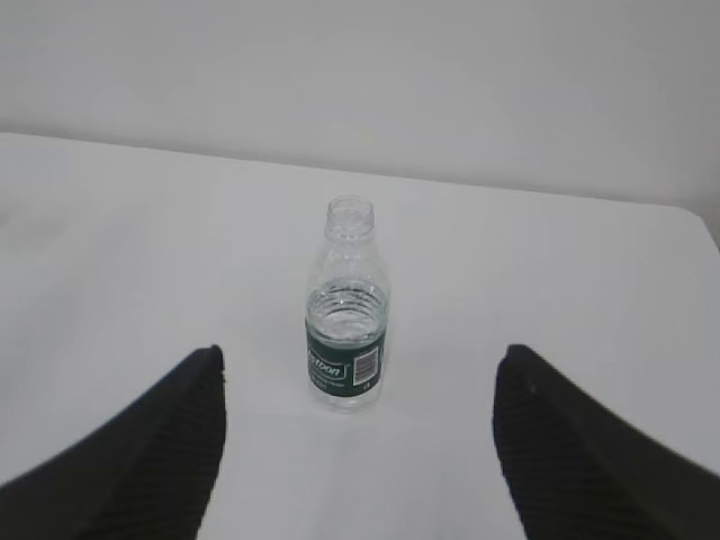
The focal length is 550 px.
<question>Can you estimate how wide the bottle actually is? Tell me briefly.</question>
<answer>The bottle measures 2.2 in across.</answer>
<question>Find the distance between the bottle and the camera. Use a full sentence.</question>
<answer>By my estimate, the bottle is 14.2 in from the camera.</answer>
